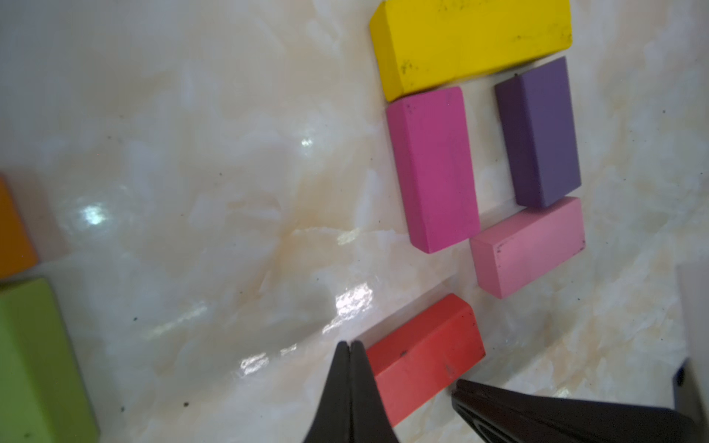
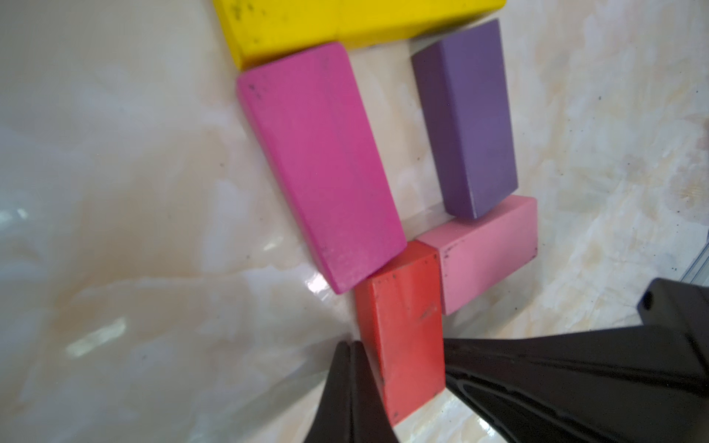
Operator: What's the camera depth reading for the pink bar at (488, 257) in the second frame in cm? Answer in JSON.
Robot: {"result_cm": 10.2}
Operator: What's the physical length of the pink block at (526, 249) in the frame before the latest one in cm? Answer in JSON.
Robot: {"result_cm": 6.2}
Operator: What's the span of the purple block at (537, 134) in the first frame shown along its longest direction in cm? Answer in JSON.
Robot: {"result_cm": 6.0}
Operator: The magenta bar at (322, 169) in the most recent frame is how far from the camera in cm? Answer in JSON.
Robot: {"result_cm": 6.5}
